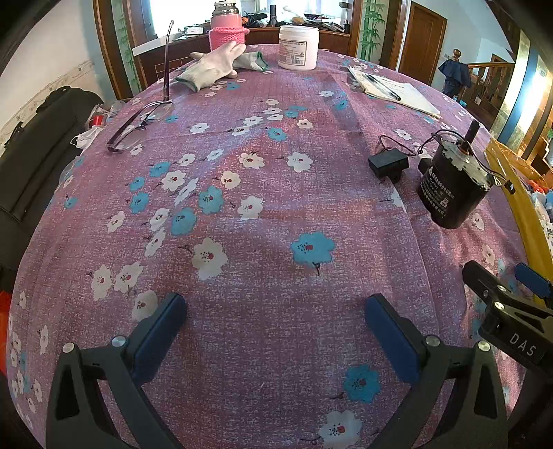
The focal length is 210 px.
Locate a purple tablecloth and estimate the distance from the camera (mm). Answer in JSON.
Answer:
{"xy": [262, 193], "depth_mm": 155}

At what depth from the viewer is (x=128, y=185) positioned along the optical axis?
0.16 meters

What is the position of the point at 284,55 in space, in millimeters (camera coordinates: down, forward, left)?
(-377, 333, -19)

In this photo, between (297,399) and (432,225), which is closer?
(297,399)

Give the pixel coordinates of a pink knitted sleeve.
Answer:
(227, 33)

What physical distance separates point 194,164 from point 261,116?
4.17 inches

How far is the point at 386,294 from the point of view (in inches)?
4.41

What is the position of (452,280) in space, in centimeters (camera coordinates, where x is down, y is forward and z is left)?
(3.4, 11.1, -12.7)

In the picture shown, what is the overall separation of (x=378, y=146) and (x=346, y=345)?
0.19 m

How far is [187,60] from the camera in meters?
0.78

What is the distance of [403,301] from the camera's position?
0.356 feet

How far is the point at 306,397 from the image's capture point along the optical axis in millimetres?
82

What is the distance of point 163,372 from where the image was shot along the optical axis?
0.09m

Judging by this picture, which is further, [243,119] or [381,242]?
[243,119]

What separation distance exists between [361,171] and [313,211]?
67mm

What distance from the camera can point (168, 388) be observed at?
8.1 cm

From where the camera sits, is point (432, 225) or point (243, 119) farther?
point (243, 119)

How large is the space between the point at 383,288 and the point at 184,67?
0.55 metres

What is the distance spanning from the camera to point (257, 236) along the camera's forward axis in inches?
5.27
